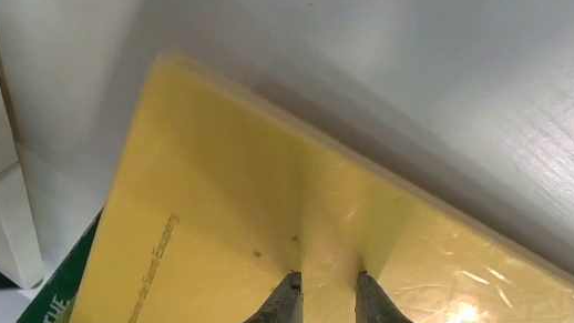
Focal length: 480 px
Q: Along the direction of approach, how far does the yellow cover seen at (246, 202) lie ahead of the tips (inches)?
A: 0.6 inches
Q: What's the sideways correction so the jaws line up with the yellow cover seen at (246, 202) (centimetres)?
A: left 2.5 centimetres
